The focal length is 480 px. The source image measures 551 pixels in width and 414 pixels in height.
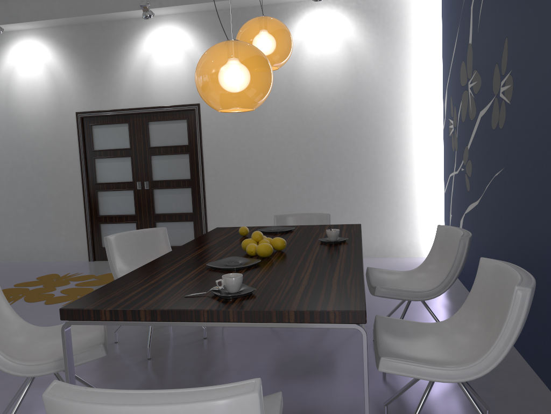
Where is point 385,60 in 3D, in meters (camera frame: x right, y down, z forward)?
(1.32, -1.76, 5.75)

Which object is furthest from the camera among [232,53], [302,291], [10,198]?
[10,198]

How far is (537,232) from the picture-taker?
2.66m

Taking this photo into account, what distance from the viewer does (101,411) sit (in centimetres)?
101

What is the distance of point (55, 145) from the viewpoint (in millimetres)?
6587

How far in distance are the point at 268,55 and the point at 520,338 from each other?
7.67ft

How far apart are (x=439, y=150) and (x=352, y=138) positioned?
104 centimetres

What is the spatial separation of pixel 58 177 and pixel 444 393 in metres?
5.82

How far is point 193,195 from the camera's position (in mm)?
6350

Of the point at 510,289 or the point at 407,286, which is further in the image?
the point at 407,286

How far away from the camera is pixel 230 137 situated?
616 cm

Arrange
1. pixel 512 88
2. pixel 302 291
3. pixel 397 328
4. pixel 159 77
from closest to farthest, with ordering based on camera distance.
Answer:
pixel 302 291
pixel 397 328
pixel 512 88
pixel 159 77

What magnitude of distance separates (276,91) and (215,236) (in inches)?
126

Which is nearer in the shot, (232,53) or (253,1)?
(232,53)

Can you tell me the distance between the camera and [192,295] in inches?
73.6

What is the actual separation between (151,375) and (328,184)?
3.63 m

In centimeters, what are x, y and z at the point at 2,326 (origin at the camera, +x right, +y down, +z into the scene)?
(-130, 57, 228)

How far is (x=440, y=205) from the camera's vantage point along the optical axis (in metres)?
5.81

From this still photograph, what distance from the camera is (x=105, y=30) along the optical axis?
248 inches

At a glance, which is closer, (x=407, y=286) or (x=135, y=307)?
(x=135, y=307)

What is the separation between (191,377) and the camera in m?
2.92

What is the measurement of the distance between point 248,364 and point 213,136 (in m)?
3.73

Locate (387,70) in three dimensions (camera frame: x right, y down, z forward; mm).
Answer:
(1352, -1644, 5752)
